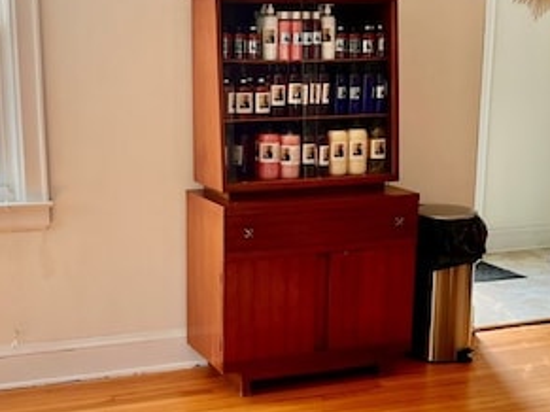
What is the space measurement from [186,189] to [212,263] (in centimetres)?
44

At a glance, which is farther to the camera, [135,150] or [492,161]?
[492,161]

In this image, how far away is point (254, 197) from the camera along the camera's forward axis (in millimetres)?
4165

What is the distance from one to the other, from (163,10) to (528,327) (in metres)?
2.61

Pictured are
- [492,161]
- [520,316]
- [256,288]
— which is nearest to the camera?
[256,288]

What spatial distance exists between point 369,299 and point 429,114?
1.06 m

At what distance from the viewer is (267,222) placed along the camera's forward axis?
408 cm

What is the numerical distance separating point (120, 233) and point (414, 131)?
1556 mm

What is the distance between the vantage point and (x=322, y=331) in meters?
4.27

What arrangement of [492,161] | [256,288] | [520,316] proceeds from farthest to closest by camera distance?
[492,161], [520,316], [256,288]

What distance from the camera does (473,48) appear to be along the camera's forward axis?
488 cm

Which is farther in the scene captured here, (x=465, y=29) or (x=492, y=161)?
(x=492, y=161)

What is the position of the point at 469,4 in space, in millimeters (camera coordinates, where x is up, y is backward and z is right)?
(981, -4822, 952)

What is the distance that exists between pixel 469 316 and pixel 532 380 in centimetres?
45

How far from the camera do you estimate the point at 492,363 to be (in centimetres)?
467

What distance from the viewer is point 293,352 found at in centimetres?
423

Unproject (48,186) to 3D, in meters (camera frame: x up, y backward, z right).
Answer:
(0.09, -4.19, -0.99)

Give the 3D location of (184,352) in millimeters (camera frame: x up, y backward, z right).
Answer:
(-698, -4539, -432)

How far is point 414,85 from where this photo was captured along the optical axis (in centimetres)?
478

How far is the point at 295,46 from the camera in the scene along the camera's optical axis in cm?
418

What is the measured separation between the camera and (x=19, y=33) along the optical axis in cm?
404

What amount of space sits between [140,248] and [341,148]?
1.02 m
